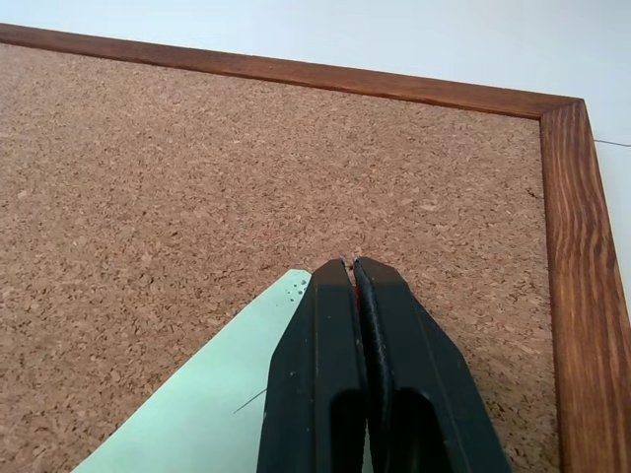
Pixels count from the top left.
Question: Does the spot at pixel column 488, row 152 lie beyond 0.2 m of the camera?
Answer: no

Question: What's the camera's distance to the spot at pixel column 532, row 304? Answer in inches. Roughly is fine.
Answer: 4 in

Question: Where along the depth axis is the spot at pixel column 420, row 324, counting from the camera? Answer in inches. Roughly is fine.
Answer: 3 in

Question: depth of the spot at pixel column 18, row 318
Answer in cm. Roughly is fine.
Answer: 11 cm

